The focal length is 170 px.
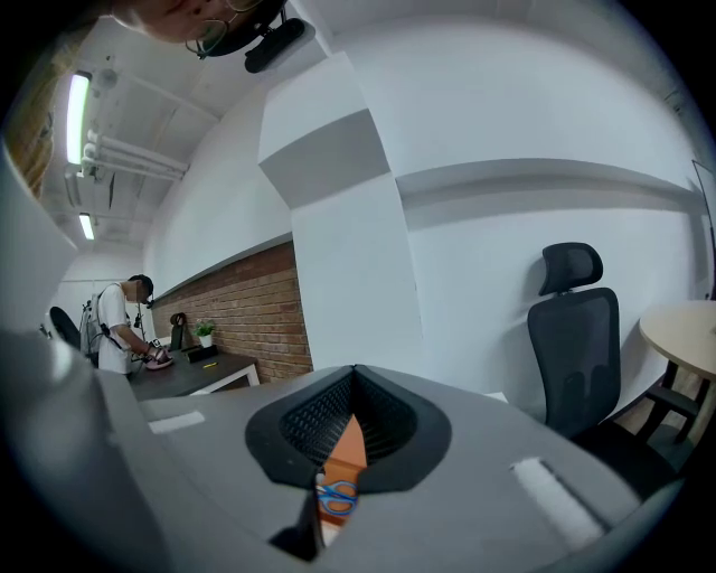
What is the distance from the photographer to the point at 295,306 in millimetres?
854

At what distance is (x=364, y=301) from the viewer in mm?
520

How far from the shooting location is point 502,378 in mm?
518

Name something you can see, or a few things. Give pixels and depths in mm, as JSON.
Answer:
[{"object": "brick wall", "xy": [252, 325], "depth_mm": 980}]

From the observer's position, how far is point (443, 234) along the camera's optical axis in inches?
23.47

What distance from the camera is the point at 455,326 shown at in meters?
0.59

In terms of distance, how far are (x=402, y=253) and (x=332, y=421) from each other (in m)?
0.45

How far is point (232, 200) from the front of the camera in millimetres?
833

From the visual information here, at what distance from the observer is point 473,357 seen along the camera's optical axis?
56.5cm

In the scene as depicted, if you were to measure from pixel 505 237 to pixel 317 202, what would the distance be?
0.72 meters

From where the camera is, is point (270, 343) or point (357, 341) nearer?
point (357, 341)

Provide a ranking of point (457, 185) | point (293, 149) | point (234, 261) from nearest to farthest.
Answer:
1. point (293, 149)
2. point (457, 185)
3. point (234, 261)

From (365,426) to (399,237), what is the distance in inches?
18.30

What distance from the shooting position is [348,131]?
0.39 metres

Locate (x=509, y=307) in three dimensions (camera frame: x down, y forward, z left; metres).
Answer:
(0.096, 0.517, -0.578)

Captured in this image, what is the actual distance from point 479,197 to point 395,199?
0.38 meters

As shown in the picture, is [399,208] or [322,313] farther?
[322,313]

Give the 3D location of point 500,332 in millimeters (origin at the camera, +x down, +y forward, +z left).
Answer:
(198, 529, -553)
